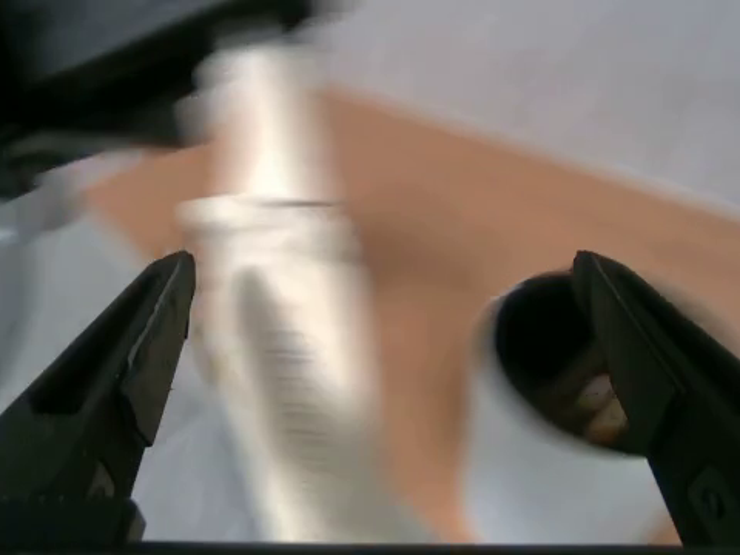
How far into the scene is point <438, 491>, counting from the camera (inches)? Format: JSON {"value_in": 18.7}
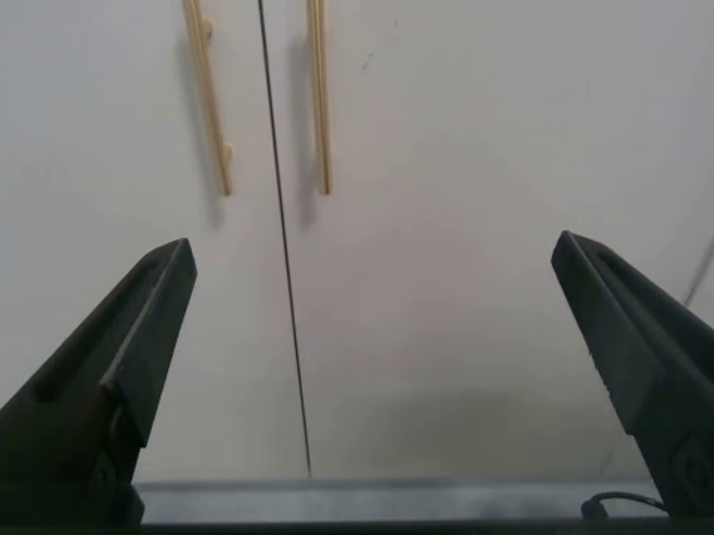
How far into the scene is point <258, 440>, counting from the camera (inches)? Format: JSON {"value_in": 25.0}
